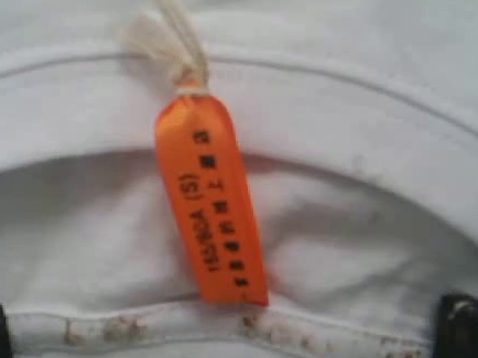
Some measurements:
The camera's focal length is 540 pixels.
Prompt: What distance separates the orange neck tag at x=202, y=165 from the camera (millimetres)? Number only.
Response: 97

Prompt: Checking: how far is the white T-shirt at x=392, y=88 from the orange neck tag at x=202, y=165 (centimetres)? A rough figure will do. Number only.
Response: 4

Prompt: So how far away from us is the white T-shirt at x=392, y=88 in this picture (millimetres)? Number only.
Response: 102

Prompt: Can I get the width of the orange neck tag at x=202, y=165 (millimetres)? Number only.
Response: 15

